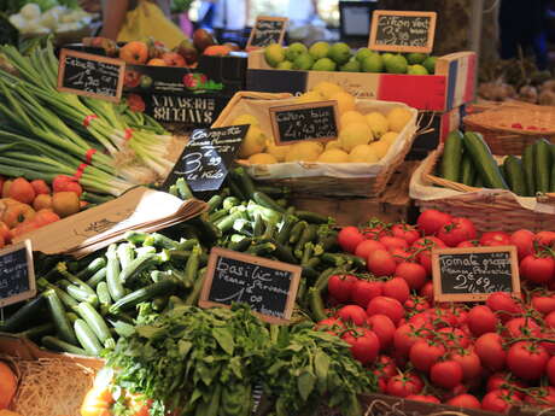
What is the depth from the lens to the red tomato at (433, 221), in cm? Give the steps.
Edge pixels: (417, 219), (450, 219)
Actual size across the line of sight ≈ 13.3 cm
Size in the image = 450 - 417 = 33 px
Focal length ≈ 710 px
Distance = focal length × actual size / size in the image = 710 × 13.3 / 33 = 286.2 cm
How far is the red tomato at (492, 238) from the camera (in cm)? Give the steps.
Edge pixels: (479, 238), (509, 238)
Actual size across the line of sight ≈ 10.9 cm
Size in the image = 509 - 479 = 30 px
Distance = focal length × actual size / size in the image = 710 × 10.9 / 30 = 258.0 cm
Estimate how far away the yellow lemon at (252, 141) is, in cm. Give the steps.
Edge pixels: (257, 126), (246, 158)
Actual size across the line of sight ≈ 16.2 cm
Size in the image = √((257 - 246)² + (158 - 126)²) = 34 px
Distance = focal length × actual size / size in the image = 710 × 16.2 / 34 = 338.3 cm
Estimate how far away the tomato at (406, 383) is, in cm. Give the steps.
Edge pixels: (386, 385), (422, 385)
Actual size across the line of sight ≈ 9.8 cm
Size in the image = 422 - 386 = 36 px
Distance = focal length × actual size / size in the image = 710 × 9.8 / 36 = 193.3 cm
